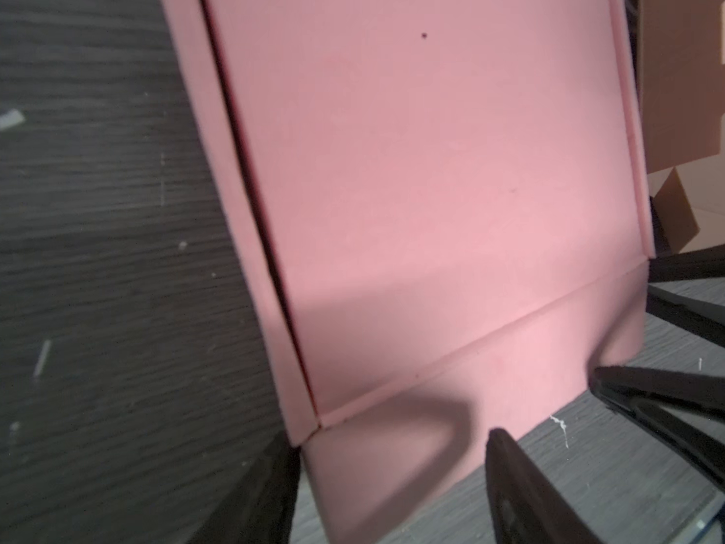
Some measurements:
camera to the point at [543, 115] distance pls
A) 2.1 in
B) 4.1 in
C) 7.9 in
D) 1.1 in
B
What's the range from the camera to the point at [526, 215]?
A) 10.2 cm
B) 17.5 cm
A
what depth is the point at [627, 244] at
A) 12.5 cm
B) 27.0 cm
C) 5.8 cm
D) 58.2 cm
A
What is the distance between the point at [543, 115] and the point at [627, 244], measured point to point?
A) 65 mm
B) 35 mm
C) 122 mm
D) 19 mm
A
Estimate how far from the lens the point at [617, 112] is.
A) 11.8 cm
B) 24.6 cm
A
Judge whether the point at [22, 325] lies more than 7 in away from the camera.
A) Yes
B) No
B
